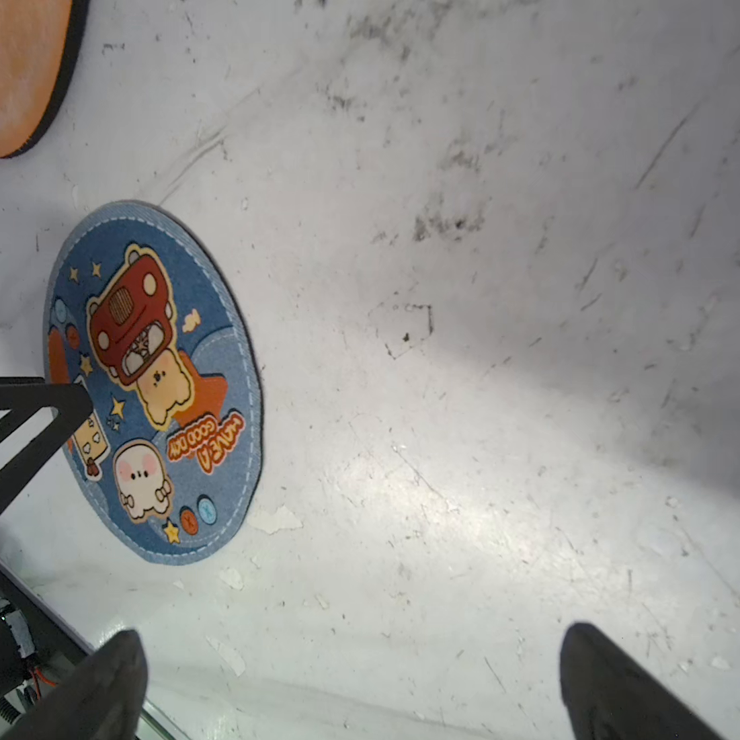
The move that takes the tool tip to the sheep-print coaster at column 148, row 340, in its own frame, is 4.2 inches left, 0.3 inches up and 6.3 inches forward.
